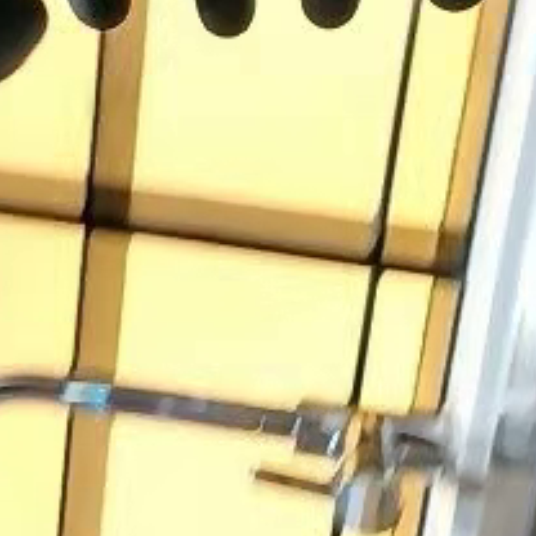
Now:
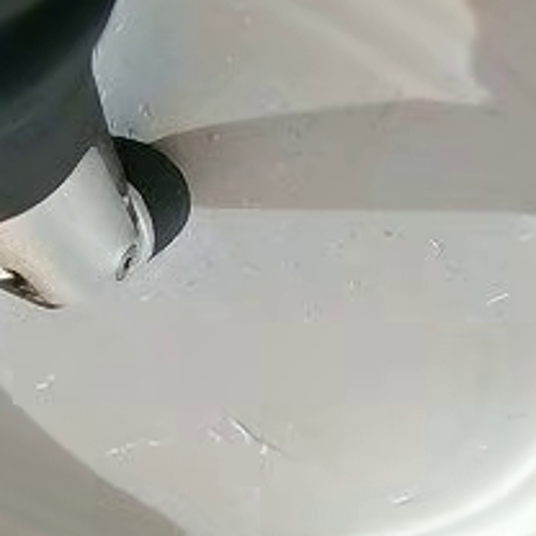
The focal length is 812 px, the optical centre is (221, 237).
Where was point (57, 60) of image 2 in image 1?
on the gripper
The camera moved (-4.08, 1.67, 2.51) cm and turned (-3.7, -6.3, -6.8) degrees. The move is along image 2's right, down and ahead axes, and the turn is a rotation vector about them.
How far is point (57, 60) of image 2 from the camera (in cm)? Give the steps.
Match in image 1: it moves with the camera, so can't triangulate
Depth ≈ 7.5 cm
